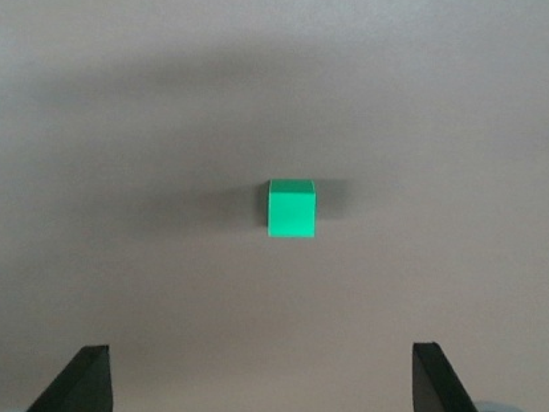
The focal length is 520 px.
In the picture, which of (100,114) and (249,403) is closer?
(100,114)

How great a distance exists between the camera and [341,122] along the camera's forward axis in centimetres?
40.3

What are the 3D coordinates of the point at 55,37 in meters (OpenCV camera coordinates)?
(-0.167, -0.128, 0.386)

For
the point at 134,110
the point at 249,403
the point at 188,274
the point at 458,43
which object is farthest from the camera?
the point at 249,403

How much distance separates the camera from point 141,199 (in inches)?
16.94

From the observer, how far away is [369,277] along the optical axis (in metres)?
0.45

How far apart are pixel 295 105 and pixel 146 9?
0.13m

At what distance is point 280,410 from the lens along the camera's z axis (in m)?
0.50

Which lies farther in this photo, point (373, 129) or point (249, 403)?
point (249, 403)

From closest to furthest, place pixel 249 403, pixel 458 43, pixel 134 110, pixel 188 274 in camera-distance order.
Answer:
1. pixel 458 43
2. pixel 134 110
3. pixel 188 274
4. pixel 249 403

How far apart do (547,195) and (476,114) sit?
3.76 inches

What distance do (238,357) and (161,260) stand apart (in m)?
0.12

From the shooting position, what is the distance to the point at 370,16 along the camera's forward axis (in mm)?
374

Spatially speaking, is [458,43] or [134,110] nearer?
[458,43]

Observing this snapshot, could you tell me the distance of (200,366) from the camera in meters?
0.49

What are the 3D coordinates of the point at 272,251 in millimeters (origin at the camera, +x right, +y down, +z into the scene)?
(-1, 38, 444)

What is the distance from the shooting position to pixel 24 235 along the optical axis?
0.44 meters

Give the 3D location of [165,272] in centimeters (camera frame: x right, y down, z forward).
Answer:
(-9.4, 5.6, 45.3)

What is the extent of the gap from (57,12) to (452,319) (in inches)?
16.36

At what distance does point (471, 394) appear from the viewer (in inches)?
19.29

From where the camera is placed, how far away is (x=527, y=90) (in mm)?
390

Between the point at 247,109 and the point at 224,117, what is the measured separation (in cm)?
1.9

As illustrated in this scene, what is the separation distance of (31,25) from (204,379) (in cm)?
33.7
